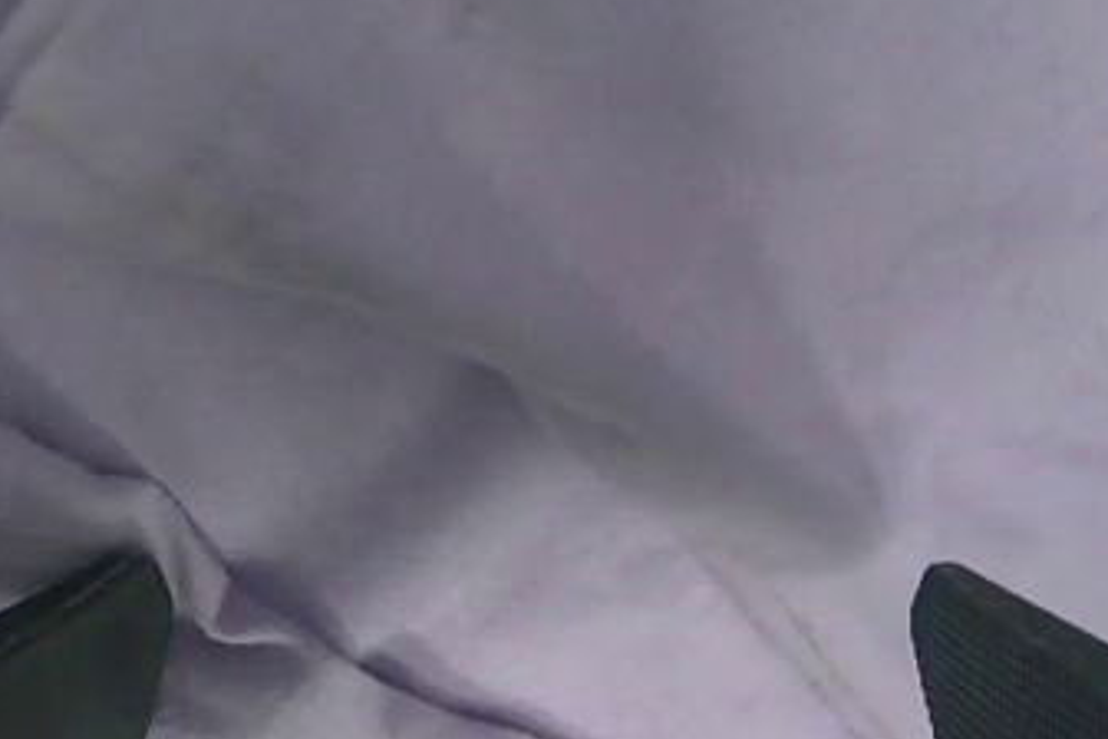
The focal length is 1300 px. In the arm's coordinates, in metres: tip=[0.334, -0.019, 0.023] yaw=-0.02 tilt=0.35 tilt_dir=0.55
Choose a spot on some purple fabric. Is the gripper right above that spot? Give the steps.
Purple fabric: pixel (558, 156)
Spot straight below the gripper: (507, 545)
Gap right in the image ≈ 0.006 m
Gap up in the image ≈ 0.049 m
Image right, in the arm's axes = (cos(yaw), sin(yaw)) = (cos(-0.02), sin(-0.02)) = (1.000, -0.020)
Image up, in the arm's axes = (-sin(yaw), cos(yaw)) = (0.020, 1.000)
Move = gap right × image right + gap up × image up = 0.006 × (1.000, -0.020) + 0.049 × (0.020, 1.000) = (0.007, 0.049) m
New position = tip + move = (0.334, -0.019) + (0.007, 0.049) = (0.341, 0.030) m
Length of the move = √(0.007² + 0.049²) = 0.049 m
Lined up (within 0.02 m)? 0.049 ≥ 0.02, so no
